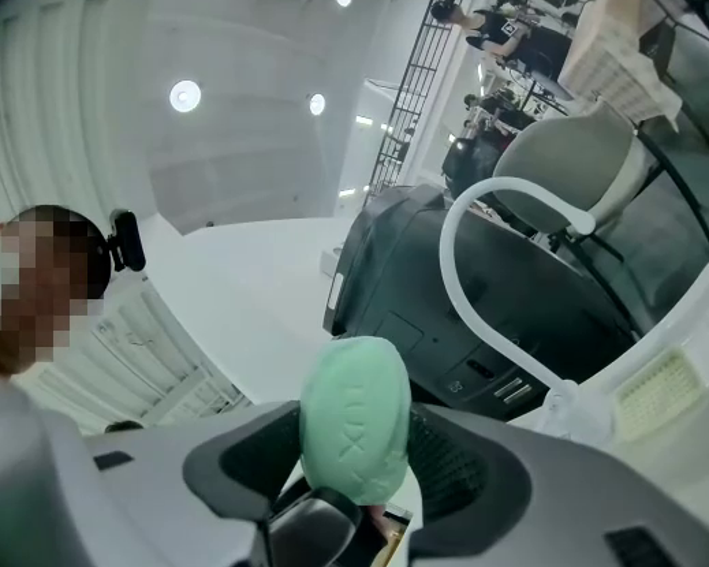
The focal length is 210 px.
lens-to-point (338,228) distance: 11.0 ft
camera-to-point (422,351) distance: 1.9 ft
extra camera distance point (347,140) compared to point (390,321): 15.9 ft
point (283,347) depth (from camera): 2.0 ft
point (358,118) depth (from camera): 16.8 ft
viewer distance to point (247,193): 14.1 ft
